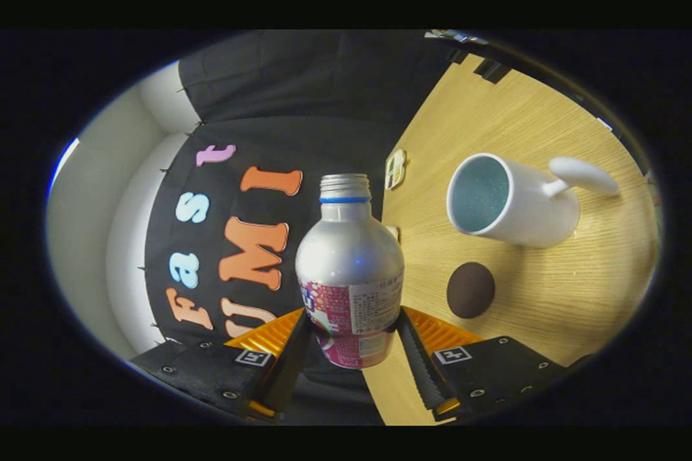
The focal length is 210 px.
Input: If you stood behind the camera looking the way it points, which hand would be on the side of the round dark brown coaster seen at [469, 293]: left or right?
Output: right
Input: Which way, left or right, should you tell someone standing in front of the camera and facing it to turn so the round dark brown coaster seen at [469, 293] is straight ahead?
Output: left
